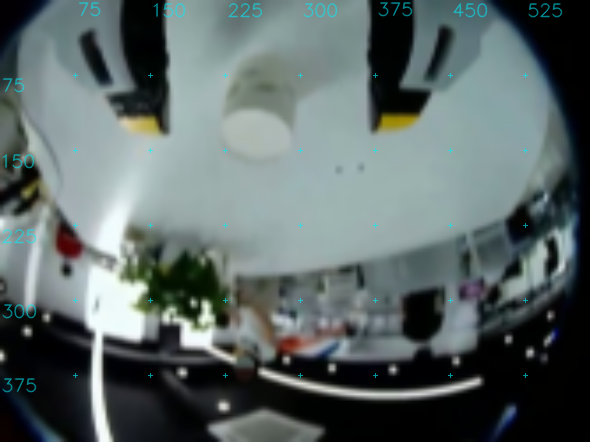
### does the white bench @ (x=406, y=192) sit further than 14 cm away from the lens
yep

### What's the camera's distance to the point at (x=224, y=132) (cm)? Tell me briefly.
About 12.0 cm.

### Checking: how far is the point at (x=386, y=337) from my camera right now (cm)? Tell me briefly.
I'd say 369.3 cm.

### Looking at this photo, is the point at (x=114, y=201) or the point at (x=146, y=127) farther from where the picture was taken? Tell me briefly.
the point at (x=114, y=201)

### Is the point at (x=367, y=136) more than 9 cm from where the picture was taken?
yep

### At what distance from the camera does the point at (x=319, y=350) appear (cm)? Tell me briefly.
449.1 cm or so.

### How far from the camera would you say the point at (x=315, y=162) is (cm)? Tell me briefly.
I'd estimate 27.0 cm.

